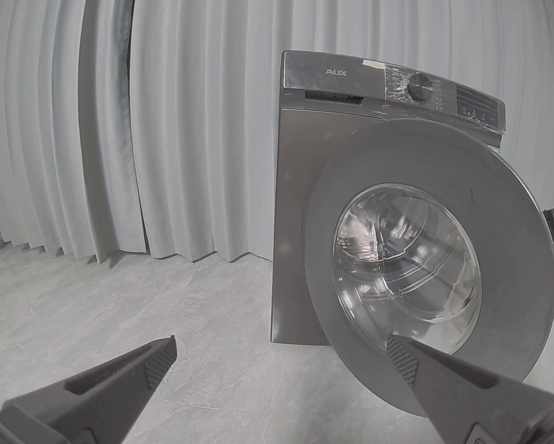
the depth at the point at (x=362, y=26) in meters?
0.731

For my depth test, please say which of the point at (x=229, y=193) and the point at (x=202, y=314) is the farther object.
point at (x=229, y=193)

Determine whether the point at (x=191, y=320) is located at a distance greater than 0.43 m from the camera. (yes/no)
Yes.

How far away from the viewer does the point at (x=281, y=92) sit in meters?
0.416

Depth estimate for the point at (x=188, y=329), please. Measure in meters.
0.742

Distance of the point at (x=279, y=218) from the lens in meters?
0.524

